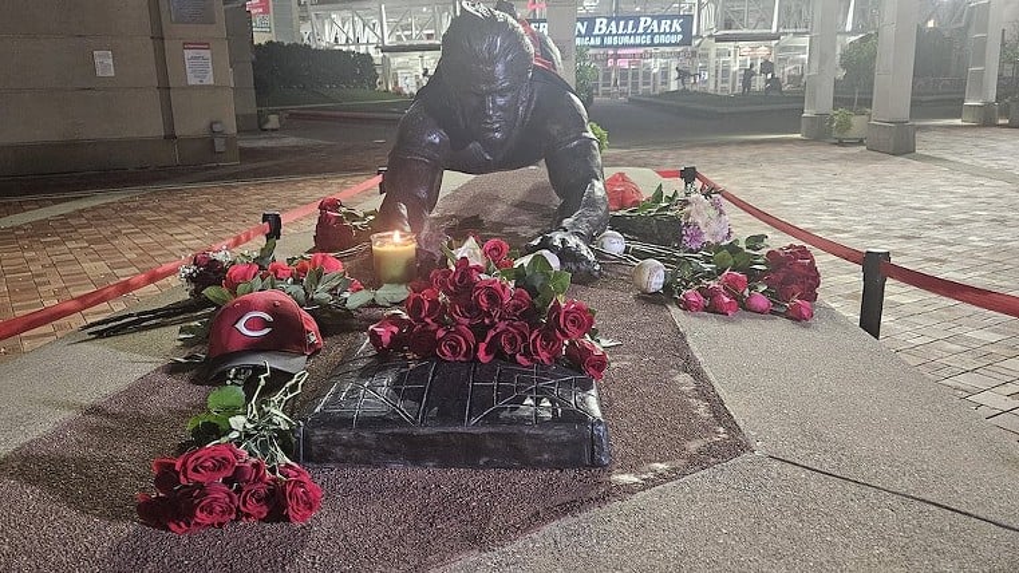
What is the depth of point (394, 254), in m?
3.189
